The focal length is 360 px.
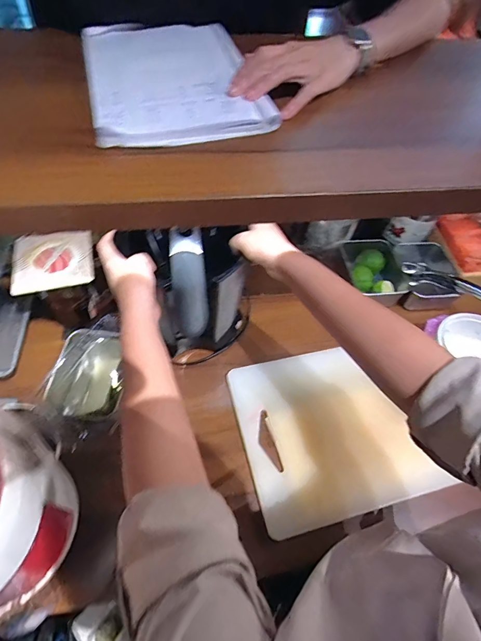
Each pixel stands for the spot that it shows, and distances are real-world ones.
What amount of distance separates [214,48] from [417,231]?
0.483 meters

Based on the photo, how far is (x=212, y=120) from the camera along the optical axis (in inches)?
14.83

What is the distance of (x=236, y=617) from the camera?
0.215 metres

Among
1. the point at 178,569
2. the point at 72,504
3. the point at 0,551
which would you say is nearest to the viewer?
the point at 178,569

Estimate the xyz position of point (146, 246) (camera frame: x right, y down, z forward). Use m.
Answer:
(-0.124, -0.096, 0.467)

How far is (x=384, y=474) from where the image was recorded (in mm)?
519

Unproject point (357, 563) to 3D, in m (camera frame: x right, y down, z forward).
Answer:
(0.091, 0.188, 0.275)

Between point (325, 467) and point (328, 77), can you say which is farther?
point (325, 467)

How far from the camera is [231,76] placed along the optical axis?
1.370 feet

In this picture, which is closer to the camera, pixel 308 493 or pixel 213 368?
pixel 308 493

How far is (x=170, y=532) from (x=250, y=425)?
301 mm

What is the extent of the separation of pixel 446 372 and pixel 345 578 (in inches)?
7.53

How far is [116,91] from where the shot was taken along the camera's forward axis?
39.9 cm

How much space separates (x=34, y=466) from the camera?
15.05 inches

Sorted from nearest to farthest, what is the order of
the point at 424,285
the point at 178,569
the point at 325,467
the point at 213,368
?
the point at 178,569, the point at 325,467, the point at 213,368, the point at 424,285

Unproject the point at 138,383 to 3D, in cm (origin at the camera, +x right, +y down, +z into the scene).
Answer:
(-9.7, 6.0, 34.0)

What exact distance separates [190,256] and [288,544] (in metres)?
0.391

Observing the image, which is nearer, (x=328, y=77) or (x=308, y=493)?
(x=328, y=77)

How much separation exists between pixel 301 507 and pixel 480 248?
572 millimetres

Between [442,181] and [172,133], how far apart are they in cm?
36.0

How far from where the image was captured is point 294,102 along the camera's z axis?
1.311 ft

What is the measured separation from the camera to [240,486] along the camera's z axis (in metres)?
0.498

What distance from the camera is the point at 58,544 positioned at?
0.431 m
